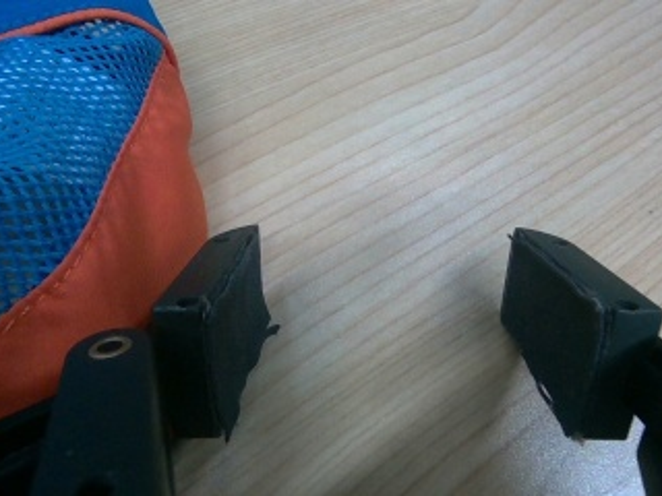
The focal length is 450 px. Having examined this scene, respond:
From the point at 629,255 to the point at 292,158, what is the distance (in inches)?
3.89

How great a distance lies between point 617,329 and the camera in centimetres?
6.4

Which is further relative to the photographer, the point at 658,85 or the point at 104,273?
the point at 658,85

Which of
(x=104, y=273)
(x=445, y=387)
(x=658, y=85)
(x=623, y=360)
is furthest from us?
(x=658, y=85)

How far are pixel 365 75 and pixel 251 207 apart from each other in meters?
0.060

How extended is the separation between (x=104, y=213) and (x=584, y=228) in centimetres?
12.2

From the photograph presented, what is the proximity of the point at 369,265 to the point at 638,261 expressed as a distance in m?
0.074

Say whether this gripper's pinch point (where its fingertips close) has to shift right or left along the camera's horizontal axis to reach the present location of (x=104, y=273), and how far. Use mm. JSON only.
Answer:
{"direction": "left", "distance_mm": 56}

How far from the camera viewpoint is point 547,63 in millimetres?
151

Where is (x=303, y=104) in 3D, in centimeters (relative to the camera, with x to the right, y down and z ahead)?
(-0.9, -4.5, 14.1)

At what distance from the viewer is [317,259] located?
0.122 metres

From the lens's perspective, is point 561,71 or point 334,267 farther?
point 561,71

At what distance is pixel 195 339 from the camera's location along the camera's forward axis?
67 millimetres

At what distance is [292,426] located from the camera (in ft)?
0.344

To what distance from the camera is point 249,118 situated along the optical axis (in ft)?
0.459

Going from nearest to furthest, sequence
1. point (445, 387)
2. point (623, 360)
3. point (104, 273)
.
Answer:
point (623, 360) < point (104, 273) < point (445, 387)

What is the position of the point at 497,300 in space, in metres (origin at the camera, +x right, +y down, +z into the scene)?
(0.044, 0.014, 0.117)

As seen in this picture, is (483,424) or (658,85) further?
(658,85)

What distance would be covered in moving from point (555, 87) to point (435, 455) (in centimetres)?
12.1

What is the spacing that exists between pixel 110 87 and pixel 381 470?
10.7cm

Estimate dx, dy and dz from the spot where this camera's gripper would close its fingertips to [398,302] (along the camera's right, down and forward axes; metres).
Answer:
(0.005, 0.007, 0.005)

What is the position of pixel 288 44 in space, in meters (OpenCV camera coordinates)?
(-0.014, -0.070, 0.154)

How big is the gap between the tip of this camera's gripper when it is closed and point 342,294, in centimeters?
1.2

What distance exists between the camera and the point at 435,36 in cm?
15.6

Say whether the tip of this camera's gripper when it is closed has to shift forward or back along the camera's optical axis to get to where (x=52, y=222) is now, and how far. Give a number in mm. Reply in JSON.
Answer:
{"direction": "back", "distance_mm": 24}

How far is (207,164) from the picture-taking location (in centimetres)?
13.5

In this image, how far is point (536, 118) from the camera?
0.458 feet
